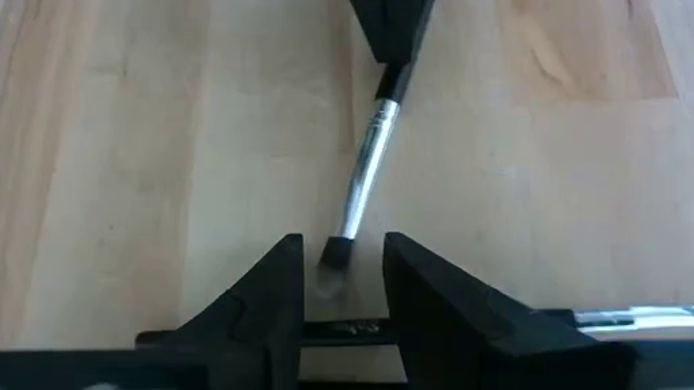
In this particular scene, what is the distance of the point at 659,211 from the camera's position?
0.376ft

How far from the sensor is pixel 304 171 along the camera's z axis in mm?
122

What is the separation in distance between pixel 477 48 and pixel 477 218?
52mm

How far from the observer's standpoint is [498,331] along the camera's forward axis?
6.4 cm

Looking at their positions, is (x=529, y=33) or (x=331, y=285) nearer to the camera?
(x=331, y=285)

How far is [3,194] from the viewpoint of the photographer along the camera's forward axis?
123 millimetres

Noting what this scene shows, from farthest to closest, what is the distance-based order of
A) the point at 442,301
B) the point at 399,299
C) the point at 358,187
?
the point at 358,187 > the point at 399,299 > the point at 442,301

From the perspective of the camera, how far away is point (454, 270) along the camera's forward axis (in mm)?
86

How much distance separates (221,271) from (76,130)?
6.6cm

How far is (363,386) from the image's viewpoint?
0.338ft

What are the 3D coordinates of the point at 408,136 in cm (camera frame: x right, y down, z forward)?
(1.7, -1.6, 12.4)

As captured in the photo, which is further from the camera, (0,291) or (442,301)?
(0,291)

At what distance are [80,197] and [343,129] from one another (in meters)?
0.079

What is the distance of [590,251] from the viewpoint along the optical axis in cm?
11.2

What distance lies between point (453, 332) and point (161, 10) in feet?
0.445

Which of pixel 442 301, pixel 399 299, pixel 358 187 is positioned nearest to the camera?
pixel 442 301

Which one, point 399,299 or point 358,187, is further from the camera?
point 358,187

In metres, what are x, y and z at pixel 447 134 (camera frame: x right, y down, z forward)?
(0.027, -0.017, 0.123)

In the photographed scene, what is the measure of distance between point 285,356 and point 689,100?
0.125 metres

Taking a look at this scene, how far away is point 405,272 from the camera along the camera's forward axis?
0.292 ft

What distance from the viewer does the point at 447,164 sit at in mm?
121

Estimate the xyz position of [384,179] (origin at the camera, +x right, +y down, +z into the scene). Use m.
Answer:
(0.010, -0.004, 0.120)

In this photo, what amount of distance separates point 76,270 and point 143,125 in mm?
46
